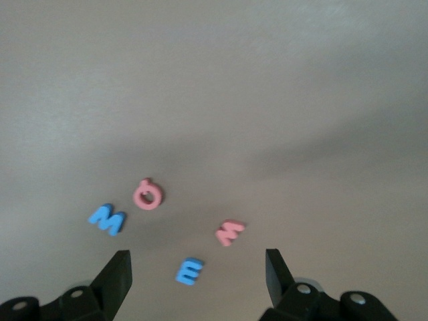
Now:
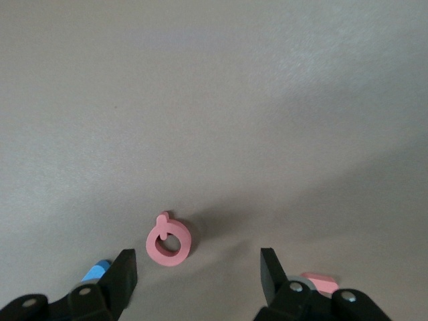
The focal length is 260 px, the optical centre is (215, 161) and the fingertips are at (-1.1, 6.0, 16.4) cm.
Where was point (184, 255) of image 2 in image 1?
[157, 204]
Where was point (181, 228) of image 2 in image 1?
[157, 189]
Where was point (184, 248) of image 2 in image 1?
[158, 200]
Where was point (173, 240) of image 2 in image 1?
[151, 195]
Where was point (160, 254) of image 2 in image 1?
[140, 202]
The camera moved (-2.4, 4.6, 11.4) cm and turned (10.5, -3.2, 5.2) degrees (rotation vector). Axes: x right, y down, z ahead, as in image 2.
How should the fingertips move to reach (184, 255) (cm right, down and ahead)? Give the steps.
In image 1: (157, 204)
Lens distortion: small
Without the rotation = (157, 204) rotated by (-10.5, 3.2, -5.2) degrees = (176, 259)
Parallax in x = 176 − 184 = -8 px, too small to triangulate
Estimated depth ≈ 18.5 cm
Right of the camera = (x − centre x) × depth ÷ focal length = (184 − 215) × 18.5 ÷ 260 = -2.2 cm
Down from the camera = (y − centre y) × depth ÷ focal length = (255 − 161) × 18.5 ÷ 260 = 6.7 cm
Offset = (right, down, depth) − fingertips = (-2.2, 6.7, 18.5) − (-1.1, 6.0, 16.4) = (-1.1, 0.7, 2.1) cm
Between the fingers? no
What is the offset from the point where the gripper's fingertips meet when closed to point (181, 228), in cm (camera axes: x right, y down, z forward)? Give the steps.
In image 1: (157, 189)
Lens distortion: small, but there's too little parallax to triangulate reliably
Estimated depth ≈ 18.3 cm
Right of the camera = (x − centre x) × depth ÷ focal length = (181 − 215) × 18.3 ÷ 260 = -2.4 cm
Down from the camera = (y − centre y) × depth ÷ focal length = (228 − 161) × 18.3 ÷ 260 = 4.7 cm
Offset = (right, down, depth) − fingertips = (-2.4, 4.7, 18.3) − (-1.1, 6.0, 16.4) = (-1.3, -1.3, 1.9) cm
Between the fingers? no
